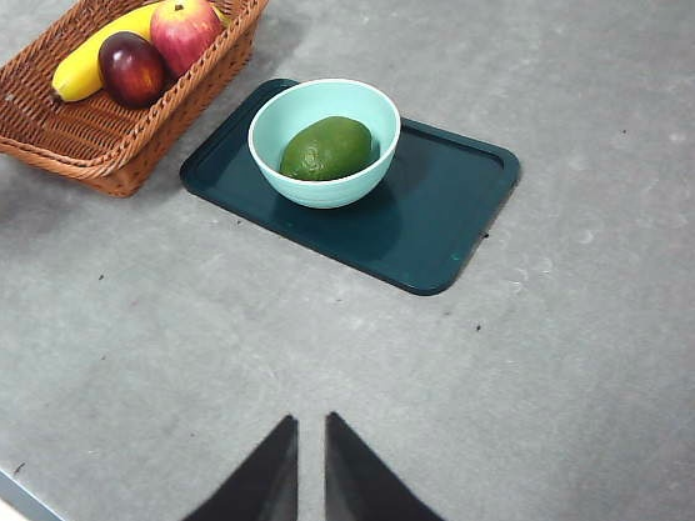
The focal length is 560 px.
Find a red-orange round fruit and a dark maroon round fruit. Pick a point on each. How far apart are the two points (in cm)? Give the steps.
Red-orange round fruit: pixel (184, 30), depth ~ 52.5 cm
Dark maroon round fruit: pixel (130, 69), depth ~ 51.9 cm
Difference across the image ~ 6.1 cm
Depth difference = 52.5 - 51.9 = 0.6 cm
Straight-line distance = sqrt(difference across the image**2 + depth difference**2) = sqrt(6.1**2 + 0.6**2) = 6.1 cm
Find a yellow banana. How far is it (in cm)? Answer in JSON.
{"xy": [79, 76], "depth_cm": 54.4}
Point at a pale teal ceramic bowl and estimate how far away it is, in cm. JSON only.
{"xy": [324, 193], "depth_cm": 42.5}
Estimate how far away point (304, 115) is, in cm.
48.3
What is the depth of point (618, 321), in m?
0.393
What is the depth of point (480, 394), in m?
0.375
